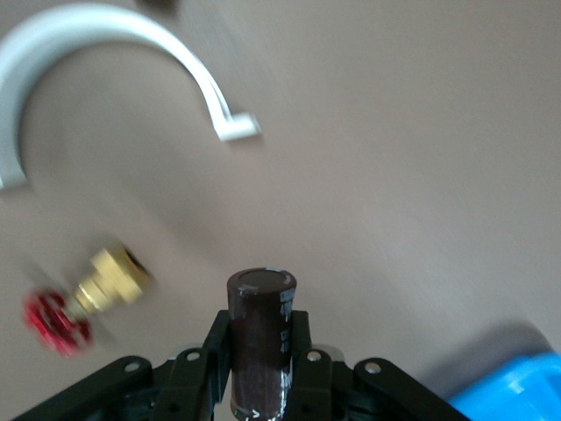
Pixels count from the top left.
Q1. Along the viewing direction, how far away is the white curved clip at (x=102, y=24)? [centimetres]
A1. Depth: 20.8 centimetres.

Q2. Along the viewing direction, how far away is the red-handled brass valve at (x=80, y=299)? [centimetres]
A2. Depth: 23.5 centimetres.

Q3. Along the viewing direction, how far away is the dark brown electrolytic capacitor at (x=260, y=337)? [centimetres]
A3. Depth: 13.9 centimetres.

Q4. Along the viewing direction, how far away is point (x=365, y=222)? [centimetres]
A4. Depth: 26.1 centimetres.

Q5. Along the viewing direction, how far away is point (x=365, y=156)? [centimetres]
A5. Depth: 25.1 centimetres.

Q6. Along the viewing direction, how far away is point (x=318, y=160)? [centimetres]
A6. Depth: 25.0 centimetres.

